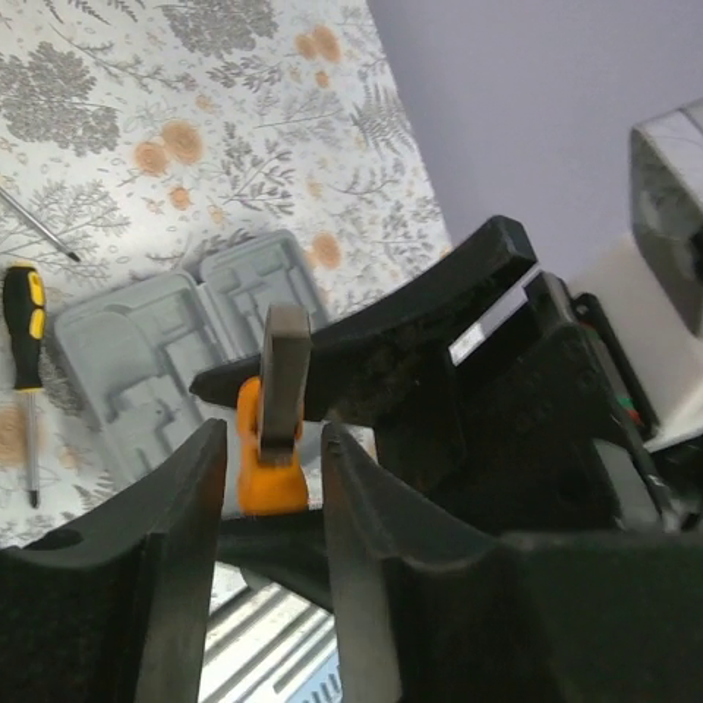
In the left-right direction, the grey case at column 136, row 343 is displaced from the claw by 4 in left.
